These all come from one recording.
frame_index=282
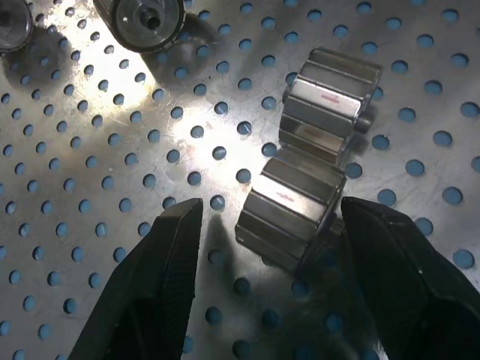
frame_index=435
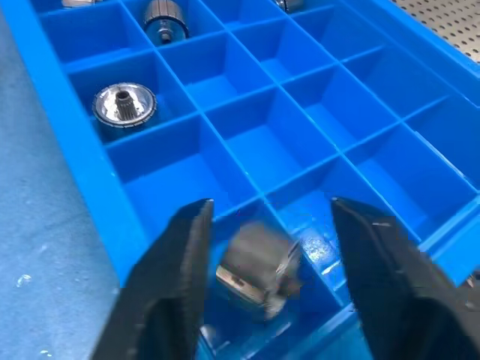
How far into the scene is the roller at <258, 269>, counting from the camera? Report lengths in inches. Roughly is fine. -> ~4 in
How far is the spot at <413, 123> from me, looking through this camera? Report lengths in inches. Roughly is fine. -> ~8 in
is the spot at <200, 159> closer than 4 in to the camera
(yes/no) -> no
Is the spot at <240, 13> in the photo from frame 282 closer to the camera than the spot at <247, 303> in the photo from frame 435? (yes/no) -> no
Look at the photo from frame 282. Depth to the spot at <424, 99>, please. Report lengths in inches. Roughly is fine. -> ~4 in
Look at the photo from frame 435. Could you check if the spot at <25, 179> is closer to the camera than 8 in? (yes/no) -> yes
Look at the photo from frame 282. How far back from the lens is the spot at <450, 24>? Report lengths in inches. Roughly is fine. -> ~4 in
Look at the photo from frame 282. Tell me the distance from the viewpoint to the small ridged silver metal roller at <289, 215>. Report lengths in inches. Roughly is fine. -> ~3 in
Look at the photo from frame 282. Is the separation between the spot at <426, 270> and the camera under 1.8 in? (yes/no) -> no
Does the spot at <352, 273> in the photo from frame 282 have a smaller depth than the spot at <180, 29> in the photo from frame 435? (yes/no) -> yes
